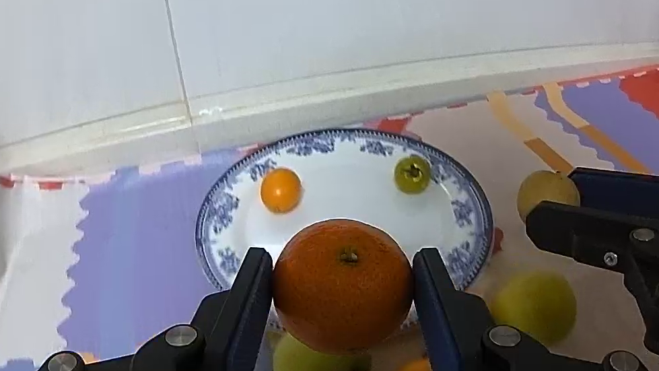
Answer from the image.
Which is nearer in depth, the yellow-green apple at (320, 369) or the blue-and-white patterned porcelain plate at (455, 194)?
yellow-green apple
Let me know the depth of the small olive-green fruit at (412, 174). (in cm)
32.3
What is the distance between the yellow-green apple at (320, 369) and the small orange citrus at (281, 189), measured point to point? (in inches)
6.3
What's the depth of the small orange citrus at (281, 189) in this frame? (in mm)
309
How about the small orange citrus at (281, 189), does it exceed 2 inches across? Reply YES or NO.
NO
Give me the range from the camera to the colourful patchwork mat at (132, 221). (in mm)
310
